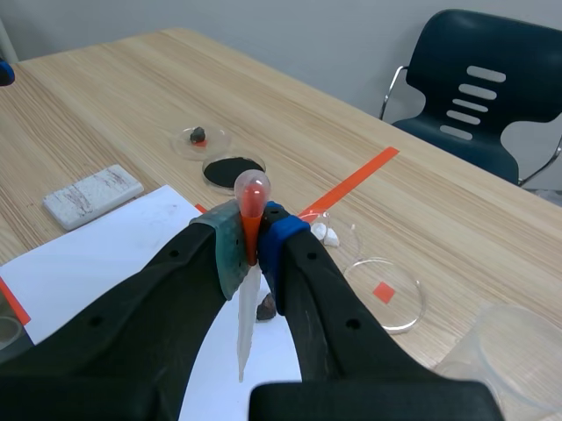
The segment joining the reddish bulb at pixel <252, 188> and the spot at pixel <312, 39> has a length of 1220 millimetres.
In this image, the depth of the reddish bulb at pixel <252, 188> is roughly 110 millimetres.
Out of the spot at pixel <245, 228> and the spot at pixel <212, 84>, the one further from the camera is the spot at pixel <212, 84>.
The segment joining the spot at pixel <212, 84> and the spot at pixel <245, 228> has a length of 641 millimetres.
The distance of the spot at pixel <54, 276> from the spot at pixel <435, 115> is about 1185 millimetres.
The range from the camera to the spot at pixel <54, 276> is 357 millimetres.
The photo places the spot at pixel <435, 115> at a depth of 1179 millimetres.
